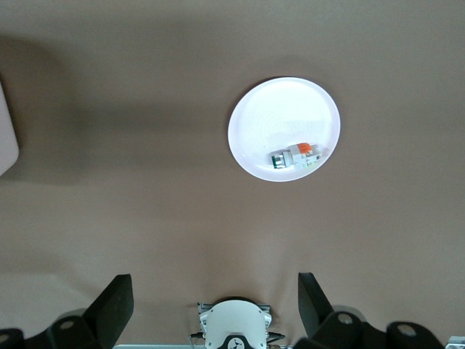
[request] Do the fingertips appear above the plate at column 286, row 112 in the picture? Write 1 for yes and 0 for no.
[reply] 0
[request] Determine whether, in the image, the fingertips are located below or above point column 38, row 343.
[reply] Above
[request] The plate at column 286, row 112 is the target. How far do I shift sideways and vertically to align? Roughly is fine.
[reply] Right 0.10m, up 0.13m
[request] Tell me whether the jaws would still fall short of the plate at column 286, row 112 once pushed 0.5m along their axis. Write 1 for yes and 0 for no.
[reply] 0
